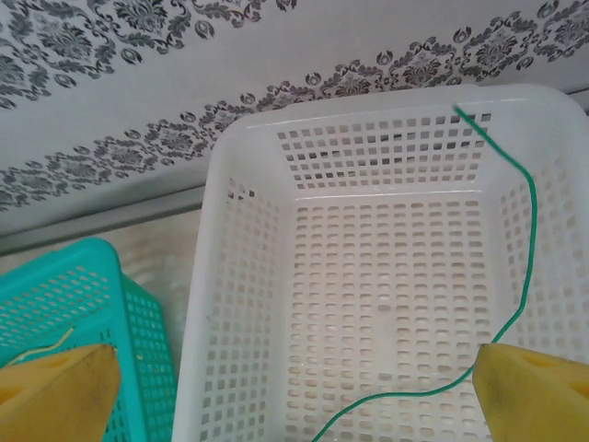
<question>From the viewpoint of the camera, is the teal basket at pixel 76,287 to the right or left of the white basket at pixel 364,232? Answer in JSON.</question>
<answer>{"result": "left"}</answer>
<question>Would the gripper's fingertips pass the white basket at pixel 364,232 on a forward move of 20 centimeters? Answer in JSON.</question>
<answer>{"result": false}</answer>
